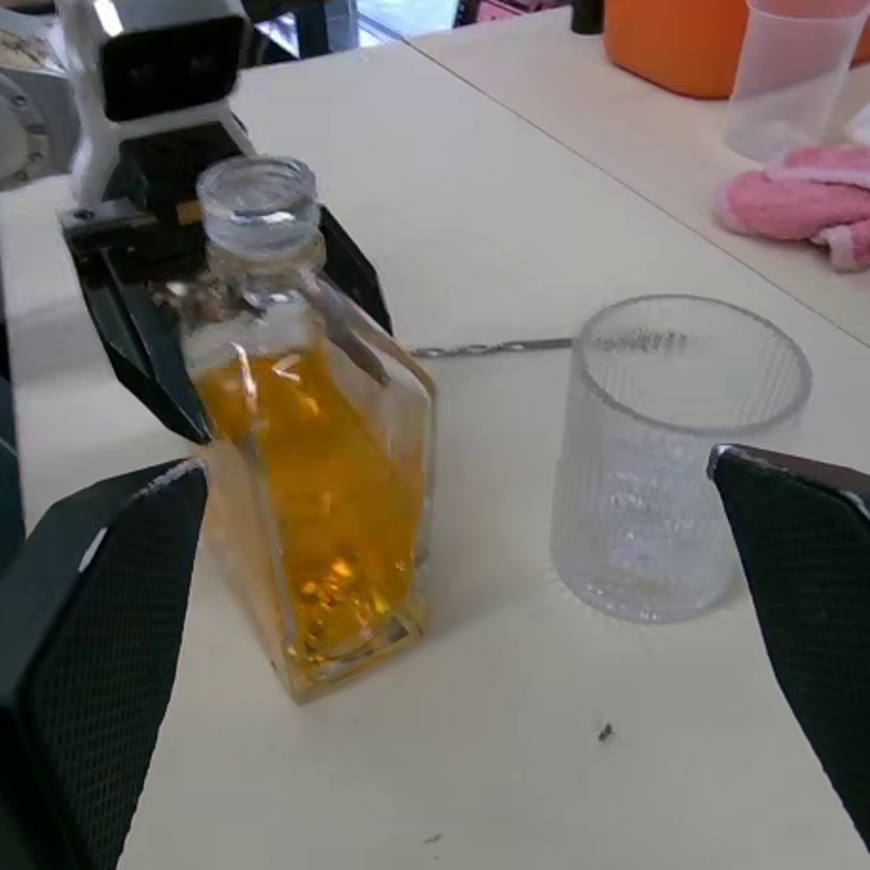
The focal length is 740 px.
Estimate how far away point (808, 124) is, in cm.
49.6
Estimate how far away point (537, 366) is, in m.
0.372
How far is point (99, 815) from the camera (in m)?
0.068
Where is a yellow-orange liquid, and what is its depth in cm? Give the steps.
Pixel: (355, 588)
Endpoints: (271, 513), (413, 462)
Apparent span = sqrt((413 - 271)^2 + (513 - 462)^2) = 151 px
Physical span: about 4.2 cm
Depth = focal length * physical span / apparent span = 740 * 4.2 / 151 = 20.6 cm
